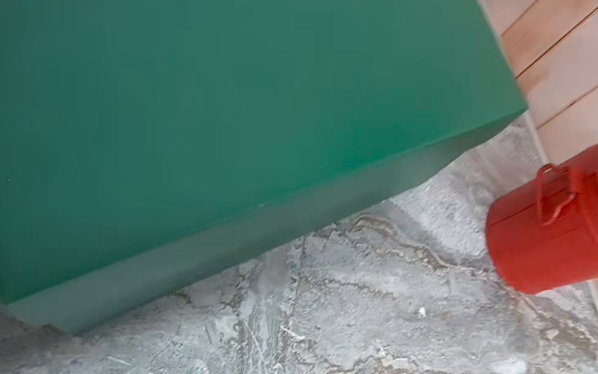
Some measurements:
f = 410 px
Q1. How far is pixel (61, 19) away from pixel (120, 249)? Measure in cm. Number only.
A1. 7.3

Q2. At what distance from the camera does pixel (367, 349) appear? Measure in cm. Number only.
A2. 27.2

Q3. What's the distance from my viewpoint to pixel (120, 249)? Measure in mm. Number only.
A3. 142

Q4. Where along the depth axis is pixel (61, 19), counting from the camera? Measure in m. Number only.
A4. 0.163

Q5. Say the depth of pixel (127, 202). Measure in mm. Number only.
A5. 147

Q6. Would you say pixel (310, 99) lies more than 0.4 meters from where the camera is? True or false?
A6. False

